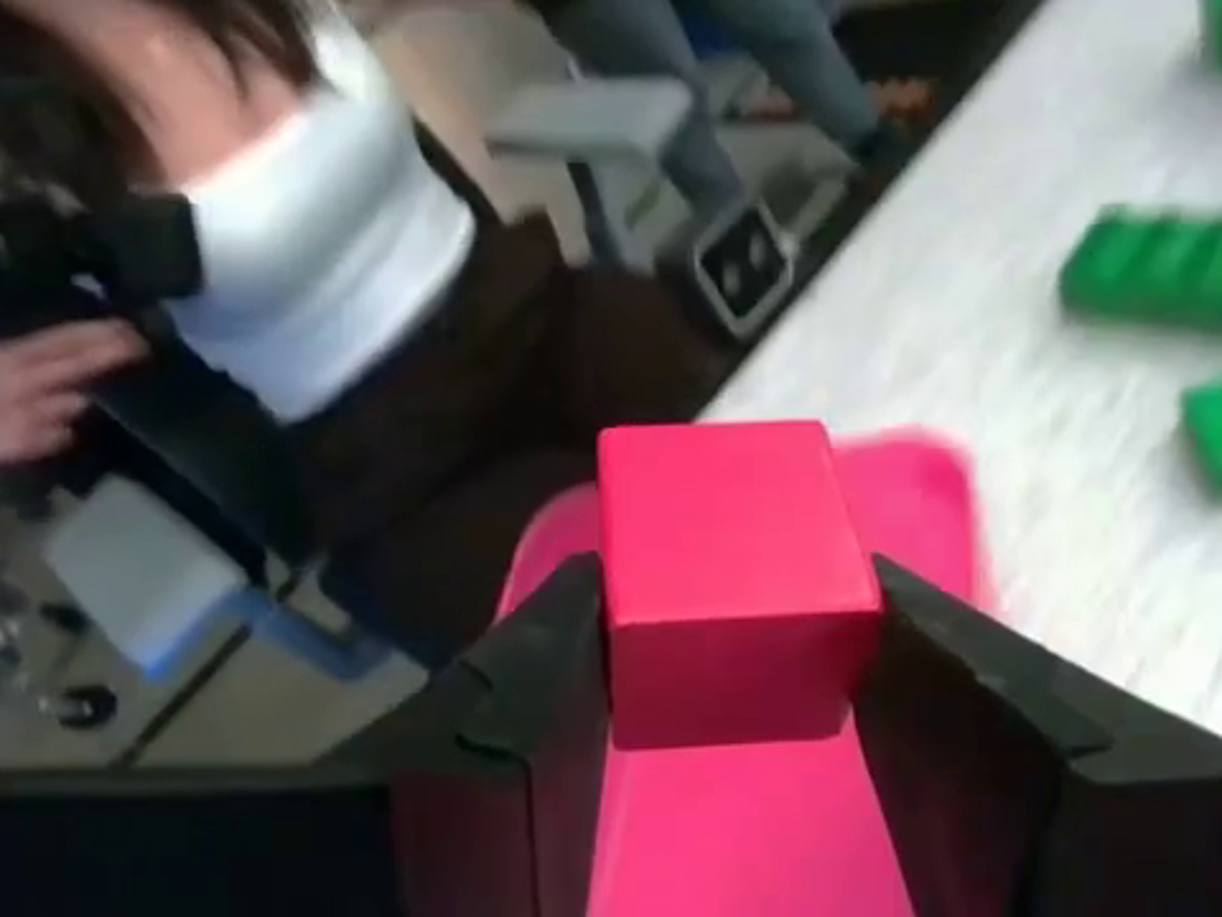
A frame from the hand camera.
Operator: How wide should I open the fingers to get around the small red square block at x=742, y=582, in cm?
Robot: 2.9 centimeters.
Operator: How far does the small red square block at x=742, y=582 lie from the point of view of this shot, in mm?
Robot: 91 millimeters.
